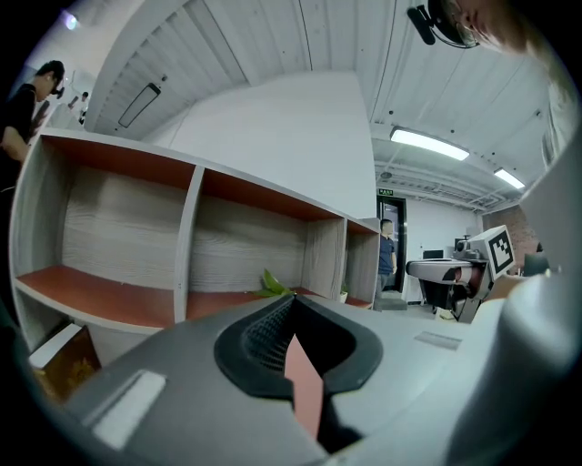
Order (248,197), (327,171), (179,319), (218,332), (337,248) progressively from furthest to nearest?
(327,171)
(337,248)
(248,197)
(179,319)
(218,332)

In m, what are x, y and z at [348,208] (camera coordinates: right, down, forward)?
(0.266, -0.095, 0.624)

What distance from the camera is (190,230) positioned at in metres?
0.143

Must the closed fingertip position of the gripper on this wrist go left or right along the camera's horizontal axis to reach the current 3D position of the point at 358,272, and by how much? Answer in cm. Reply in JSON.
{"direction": "right", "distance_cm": 25.6}

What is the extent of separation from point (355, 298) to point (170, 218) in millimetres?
631

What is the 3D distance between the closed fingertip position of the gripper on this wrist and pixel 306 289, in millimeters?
288

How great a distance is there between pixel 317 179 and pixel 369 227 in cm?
37.6

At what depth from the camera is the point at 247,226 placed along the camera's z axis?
1.000 ft

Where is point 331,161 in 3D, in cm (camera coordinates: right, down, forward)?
(20.5, -35.8, 67.3)

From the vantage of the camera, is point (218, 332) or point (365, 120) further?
point (365, 120)

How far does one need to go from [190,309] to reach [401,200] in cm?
431.1

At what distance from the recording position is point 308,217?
13.86 inches

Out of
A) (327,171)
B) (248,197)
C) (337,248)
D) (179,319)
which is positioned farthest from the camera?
(327,171)

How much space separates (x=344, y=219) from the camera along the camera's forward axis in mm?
318

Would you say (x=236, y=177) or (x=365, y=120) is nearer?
(x=236, y=177)

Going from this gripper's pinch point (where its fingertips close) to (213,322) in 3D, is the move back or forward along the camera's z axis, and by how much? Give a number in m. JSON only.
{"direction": "back", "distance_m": 0.052}

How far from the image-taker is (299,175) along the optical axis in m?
0.676

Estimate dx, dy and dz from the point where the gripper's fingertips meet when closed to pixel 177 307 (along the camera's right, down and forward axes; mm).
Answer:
(-139, 36, 6)

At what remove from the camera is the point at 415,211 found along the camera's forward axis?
2.867m

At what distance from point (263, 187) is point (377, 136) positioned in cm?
197.4

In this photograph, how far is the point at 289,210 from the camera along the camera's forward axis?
1.022 ft

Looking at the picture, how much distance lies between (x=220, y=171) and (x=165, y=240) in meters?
0.188

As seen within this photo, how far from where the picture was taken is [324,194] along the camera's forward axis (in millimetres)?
652

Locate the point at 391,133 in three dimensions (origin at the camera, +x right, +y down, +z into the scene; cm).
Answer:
(107.9, -104.8, 112.7)

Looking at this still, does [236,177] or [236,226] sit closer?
[236,177]

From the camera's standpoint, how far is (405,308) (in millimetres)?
2268

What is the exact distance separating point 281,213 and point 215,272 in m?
0.209
